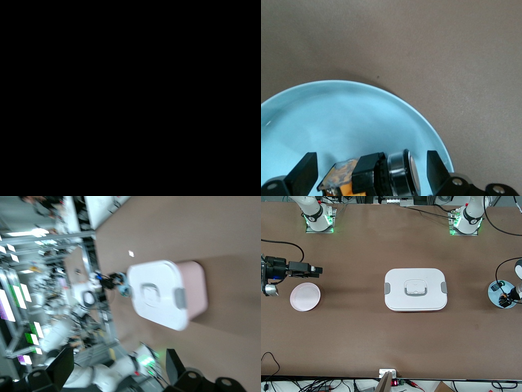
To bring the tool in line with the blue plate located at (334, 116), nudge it left.
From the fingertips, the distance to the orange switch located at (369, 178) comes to 3 cm.
